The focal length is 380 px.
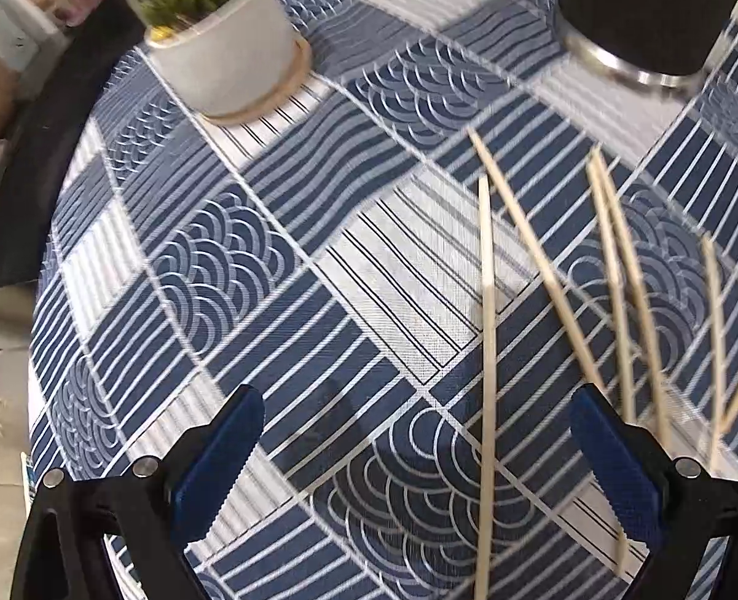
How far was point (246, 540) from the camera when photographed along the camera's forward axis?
5.64 inches

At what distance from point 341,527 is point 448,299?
106 millimetres

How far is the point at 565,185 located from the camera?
0.15 meters

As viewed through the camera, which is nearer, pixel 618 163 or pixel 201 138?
pixel 618 163

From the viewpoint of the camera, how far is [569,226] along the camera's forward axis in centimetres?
14.6

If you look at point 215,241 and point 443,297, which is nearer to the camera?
point 443,297

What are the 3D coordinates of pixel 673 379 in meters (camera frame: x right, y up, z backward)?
(0.128, -0.036, -0.120)

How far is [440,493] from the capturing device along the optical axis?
0.436 feet

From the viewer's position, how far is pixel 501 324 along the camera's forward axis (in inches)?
5.66

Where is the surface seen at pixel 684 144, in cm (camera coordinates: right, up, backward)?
(17.1, 8.5, -14.0)

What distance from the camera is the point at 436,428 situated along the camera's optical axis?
0.14 m

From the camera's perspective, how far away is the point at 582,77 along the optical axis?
162mm

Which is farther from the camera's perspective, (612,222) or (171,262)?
(171,262)

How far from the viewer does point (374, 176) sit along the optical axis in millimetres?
171

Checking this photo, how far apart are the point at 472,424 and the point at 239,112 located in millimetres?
201

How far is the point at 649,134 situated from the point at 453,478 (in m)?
0.20

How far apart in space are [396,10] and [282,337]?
0.22 m
